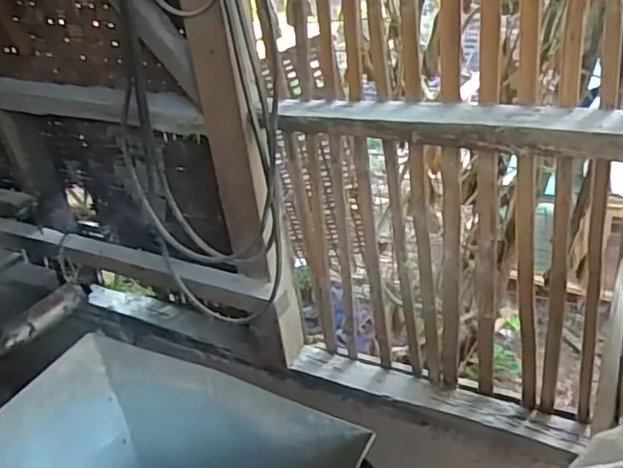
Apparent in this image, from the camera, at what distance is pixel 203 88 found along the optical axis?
1.110 meters

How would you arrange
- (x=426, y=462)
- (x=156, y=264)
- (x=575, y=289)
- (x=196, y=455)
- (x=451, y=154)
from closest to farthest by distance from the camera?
1. (x=196, y=455)
2. (x=451, y=154)
3. (x=575, y=289)
4. (x=426, y=462)
5. (x=156, y=264)

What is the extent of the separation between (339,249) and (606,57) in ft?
2.132

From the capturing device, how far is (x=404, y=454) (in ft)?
4.468

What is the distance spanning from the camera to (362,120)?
103.5 centimetres

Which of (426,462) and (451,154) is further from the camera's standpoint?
(426,462)

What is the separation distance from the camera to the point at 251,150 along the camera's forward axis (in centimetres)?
110.8

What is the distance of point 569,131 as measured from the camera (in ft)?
2.824

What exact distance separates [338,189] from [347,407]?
490mm

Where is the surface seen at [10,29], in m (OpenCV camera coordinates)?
(-0.698, -0.474, 1.369)

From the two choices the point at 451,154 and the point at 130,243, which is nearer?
the point at 451,154

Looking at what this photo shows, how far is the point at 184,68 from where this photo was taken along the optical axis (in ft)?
3.772

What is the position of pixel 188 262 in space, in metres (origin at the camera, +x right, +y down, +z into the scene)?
(-0.261, 0.058, 1.300)

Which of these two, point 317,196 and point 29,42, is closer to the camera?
point 317,196

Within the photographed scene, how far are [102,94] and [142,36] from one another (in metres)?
0.347

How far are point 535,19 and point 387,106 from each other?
275mm

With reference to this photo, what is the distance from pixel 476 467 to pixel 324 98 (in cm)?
80.4

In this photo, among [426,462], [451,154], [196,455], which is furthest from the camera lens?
[426,462]

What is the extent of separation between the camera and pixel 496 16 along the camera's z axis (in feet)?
2.942

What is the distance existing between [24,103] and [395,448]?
45.10 inches

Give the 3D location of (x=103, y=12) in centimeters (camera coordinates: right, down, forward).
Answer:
(-44.4, -47.5, 126.1)

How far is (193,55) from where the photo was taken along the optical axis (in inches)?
42.63

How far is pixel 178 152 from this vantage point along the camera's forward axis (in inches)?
53.70
